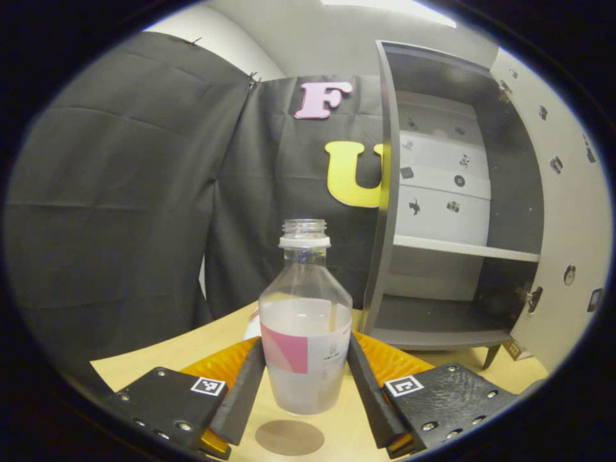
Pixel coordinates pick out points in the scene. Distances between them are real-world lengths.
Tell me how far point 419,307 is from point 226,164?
1.019 meters

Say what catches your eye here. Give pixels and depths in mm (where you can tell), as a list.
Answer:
- grey cabinet (448, 333): 298 mm
- round brown coaster (290, 437)

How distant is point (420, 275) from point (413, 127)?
555 millimetres

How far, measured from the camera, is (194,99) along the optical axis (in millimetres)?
651

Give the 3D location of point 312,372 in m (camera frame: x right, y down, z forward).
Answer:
(0.003, 0.097, 0.097)

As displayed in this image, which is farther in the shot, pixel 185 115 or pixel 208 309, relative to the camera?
pixel 208 309

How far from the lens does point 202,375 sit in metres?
0.069

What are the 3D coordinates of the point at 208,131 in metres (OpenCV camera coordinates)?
(-0.469, -0.539, 0.782)

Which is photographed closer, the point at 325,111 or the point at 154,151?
the point at 154,151

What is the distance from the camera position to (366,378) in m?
0.073

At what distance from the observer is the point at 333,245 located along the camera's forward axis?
774mm

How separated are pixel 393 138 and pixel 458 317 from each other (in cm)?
48.0

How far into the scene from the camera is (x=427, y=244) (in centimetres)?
28.7

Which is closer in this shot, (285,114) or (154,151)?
(154,151)

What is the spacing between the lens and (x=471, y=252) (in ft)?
0.868

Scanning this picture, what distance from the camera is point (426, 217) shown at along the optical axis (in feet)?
1.785

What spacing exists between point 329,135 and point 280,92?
0.484 metres

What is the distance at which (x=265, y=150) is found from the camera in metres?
0.885
